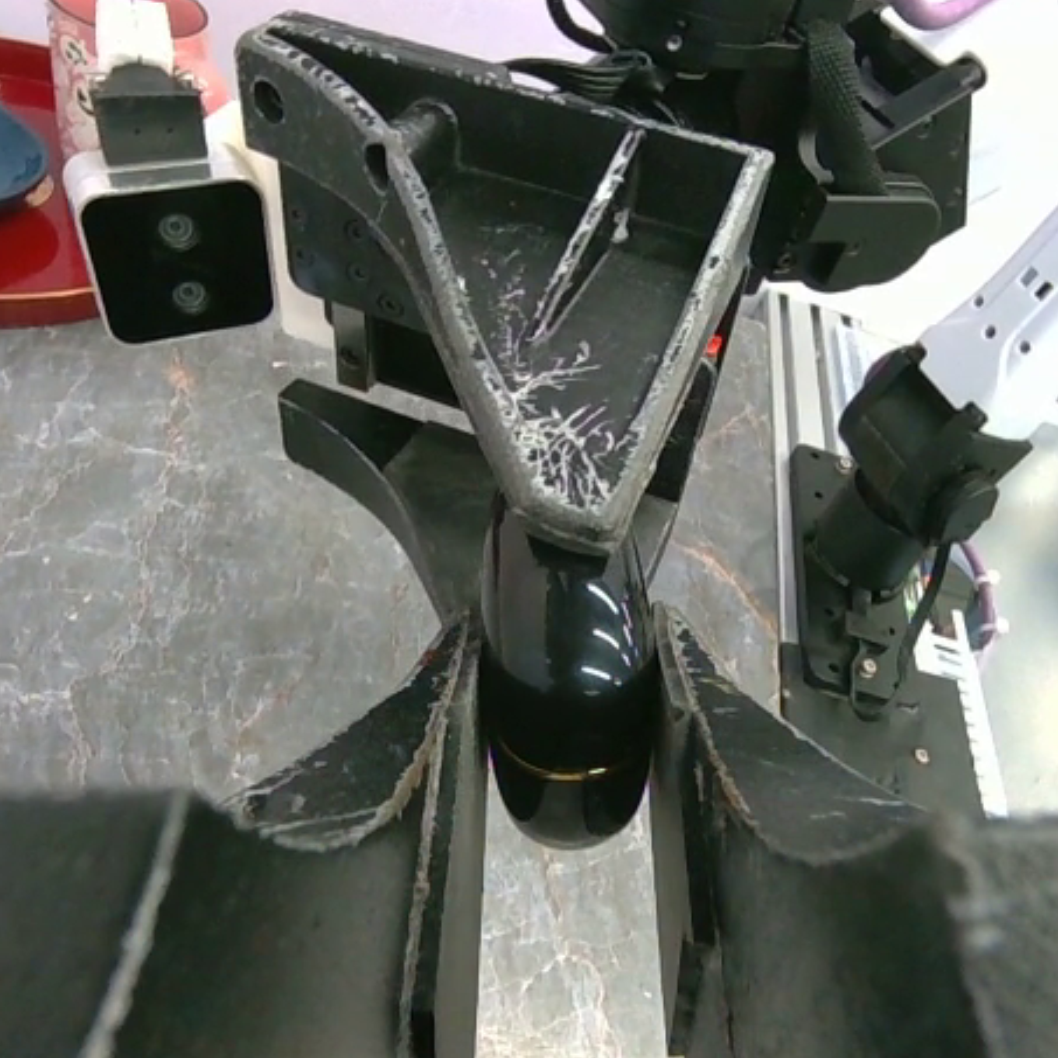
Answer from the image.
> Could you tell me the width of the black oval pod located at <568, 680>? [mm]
Just about 23 millimetres.
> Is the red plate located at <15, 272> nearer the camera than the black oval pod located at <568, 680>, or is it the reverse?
The black oval pod.
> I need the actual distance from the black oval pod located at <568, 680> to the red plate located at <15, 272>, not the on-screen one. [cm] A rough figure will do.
Close to 55 centimetres.
